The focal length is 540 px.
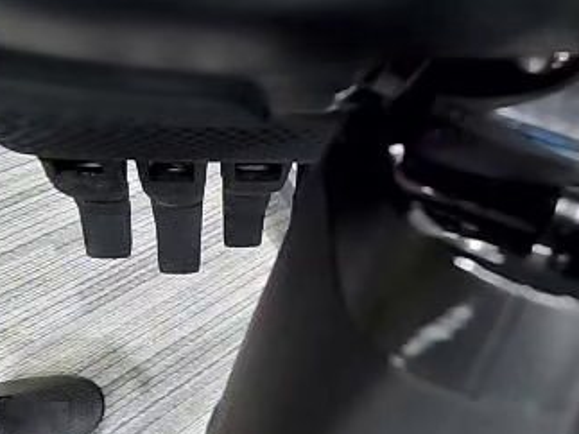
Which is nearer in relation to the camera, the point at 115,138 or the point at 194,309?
the point at 115,138

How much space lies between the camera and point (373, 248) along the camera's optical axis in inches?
2.40

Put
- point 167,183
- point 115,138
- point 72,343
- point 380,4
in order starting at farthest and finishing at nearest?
point 72,343 > point 167,183 > point 115,138 > point 380,4

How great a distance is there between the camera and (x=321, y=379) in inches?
2.58

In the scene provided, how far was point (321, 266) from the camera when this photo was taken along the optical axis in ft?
0.21

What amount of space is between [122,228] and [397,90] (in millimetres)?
108

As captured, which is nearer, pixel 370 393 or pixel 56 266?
pixel 370 393

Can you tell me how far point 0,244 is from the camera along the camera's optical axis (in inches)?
21.74

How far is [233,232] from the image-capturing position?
15.0 centimetres

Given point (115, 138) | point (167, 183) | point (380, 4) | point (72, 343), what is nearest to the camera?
point (380, 4)

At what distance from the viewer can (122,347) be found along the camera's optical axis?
1.869 feet

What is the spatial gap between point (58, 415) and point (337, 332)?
532 millimetres

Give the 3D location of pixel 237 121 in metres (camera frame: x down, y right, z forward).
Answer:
(-0.013, -0.007, 0.074)

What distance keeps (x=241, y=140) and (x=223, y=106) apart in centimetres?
1.2

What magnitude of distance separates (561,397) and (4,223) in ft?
1.96

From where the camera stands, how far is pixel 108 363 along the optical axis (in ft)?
1.84

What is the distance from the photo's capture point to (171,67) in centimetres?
6.0

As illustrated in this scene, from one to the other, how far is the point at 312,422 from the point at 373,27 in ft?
0.15

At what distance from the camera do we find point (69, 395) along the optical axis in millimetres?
521

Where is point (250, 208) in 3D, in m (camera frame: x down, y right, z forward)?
(-0.002, -0.010, 0.140)

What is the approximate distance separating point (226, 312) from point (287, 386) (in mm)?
558

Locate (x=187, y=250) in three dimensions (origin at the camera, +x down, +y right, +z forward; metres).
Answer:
(0.010, -0.032, 0.168)

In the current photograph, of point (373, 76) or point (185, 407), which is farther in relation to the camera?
point (185, 407)
